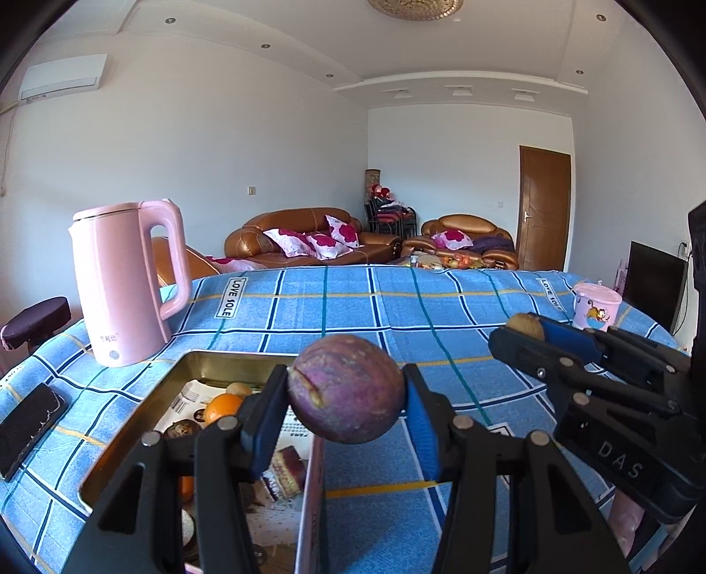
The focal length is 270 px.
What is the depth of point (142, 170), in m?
1.529
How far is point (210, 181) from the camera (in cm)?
212.6
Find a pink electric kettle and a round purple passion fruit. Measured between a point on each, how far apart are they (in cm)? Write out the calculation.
Pink electric kettle: at (124, 283), depth ≈ 26.3 cm
Round purple passion fruit: at (347, 389), depth ≈ 9.2 cm
Gap in the image plane ≈ 29.3 cm
Depth gap = 26.3 − 9.2 = 17.1 cm
Straight-line distance = √(gap in the image plane² + depth gap²) = √(29.3² + 17.1²) = 33.9 cm
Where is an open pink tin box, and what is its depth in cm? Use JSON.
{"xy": [212, 360], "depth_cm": 25.0}
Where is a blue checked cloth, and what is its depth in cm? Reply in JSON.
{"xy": [353, 305], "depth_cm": 41.6}
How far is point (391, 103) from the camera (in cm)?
365.2
